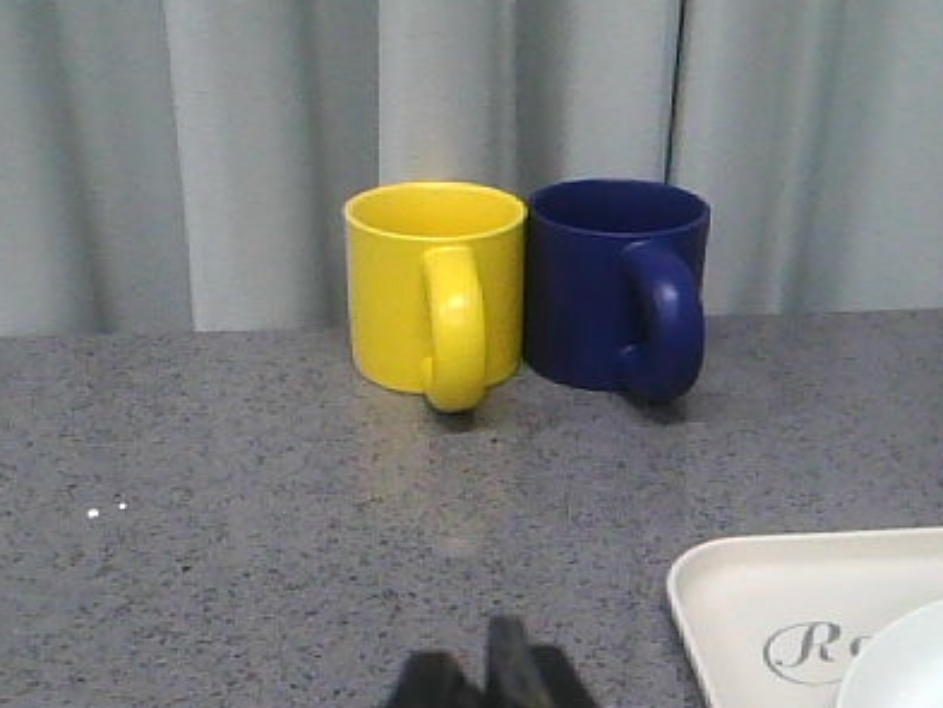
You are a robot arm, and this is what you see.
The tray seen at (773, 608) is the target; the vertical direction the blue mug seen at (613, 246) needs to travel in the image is down.
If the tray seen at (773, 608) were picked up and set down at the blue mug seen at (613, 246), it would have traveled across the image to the left.
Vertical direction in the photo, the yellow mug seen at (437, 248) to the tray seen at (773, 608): down.
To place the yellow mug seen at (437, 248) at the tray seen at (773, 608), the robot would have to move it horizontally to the right in the image.
